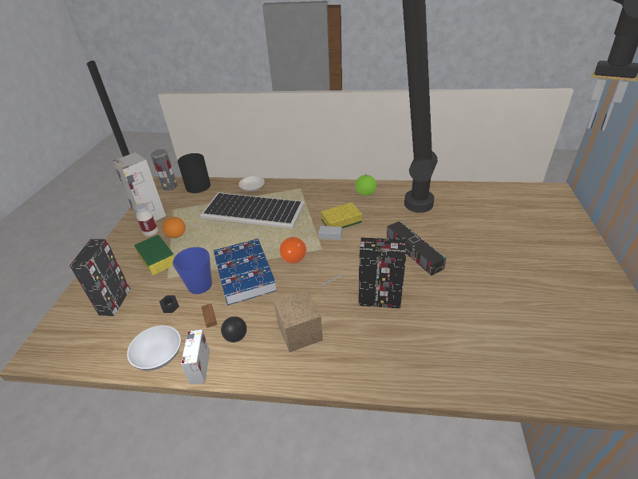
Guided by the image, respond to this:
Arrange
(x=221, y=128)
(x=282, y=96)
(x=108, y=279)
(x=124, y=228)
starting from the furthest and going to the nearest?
1. (x=221, y=128)
2. (x=282, y=96)
3. (x=124, y=228)
4. (x=108, y=279)

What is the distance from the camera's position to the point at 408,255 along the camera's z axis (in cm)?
112.4

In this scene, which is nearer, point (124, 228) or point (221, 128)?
point (124, 228)

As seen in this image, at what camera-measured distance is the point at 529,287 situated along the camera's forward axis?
1020mm

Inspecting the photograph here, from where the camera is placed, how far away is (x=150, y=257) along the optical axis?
111.1 centimetres

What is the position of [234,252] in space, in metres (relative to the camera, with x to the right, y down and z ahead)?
(-0.226, 0.035, 1.124)

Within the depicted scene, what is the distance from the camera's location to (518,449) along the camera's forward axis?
1618 millimetres

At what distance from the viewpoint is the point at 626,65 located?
2.844 feet

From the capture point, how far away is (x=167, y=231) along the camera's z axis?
3.932ft

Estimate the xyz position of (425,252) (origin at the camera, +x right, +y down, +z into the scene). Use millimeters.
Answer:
(273, 34, 1075)

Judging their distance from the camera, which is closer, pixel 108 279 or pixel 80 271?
pixel 80 271

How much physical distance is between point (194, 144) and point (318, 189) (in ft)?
1.97

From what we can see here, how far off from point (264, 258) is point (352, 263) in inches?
9.17

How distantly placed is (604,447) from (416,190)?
2.773 feet

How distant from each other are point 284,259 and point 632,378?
792 mm

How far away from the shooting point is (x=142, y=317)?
1008mm

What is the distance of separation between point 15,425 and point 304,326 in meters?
1.69

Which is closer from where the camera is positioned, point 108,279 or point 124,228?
point 108,279

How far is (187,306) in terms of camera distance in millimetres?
1029

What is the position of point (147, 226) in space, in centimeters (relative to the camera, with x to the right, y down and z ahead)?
(-50.4, -3.9, 123.3)

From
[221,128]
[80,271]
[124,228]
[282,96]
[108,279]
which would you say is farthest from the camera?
[221,128]

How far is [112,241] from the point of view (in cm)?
124.2

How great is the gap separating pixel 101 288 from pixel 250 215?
18.53 inches
